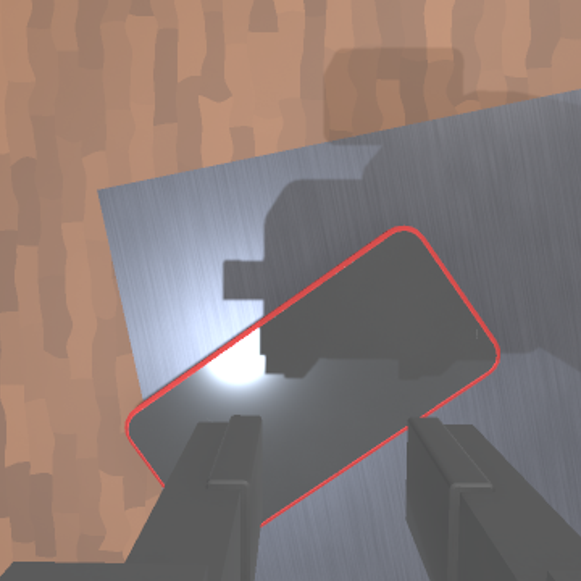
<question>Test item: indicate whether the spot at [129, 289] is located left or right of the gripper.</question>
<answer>left</answer>
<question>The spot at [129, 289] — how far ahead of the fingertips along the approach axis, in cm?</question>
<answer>10 centimeters</answer>
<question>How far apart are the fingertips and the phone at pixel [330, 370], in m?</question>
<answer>0.09 meters</answer>
